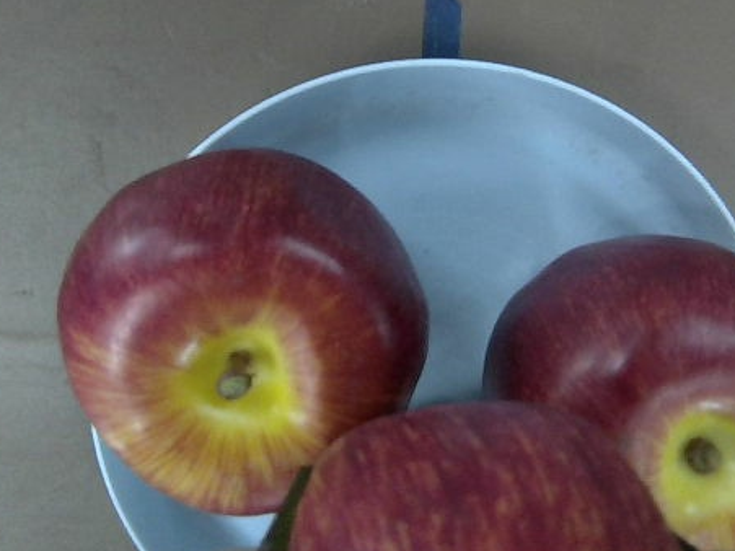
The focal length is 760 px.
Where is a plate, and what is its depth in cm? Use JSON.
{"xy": [499, 165], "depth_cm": 20.0}
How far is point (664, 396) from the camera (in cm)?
14.9
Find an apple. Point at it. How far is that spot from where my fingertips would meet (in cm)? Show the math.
Where the fingertips would meet: pixel (451, 502), depth ≈ 16.0 cm
Apple: pixel (242, 312), depth ≈ 14.2 cm
Ahead = object depth - fingertip depth = 14.2 - 16.0 = -1.8 cm
Right of the fingertips ≈ -4.1 cm
Down from the fingertips ≈ -4.2 cm
Straight-line distance = sqrt(ahead^2 + right^2 + down^2) = sqrt((-1.8)^2 + (-4.1)^2 + (-4.2)^2) = 6.1 cm
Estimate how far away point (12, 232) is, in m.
0.211
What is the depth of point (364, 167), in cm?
20.1
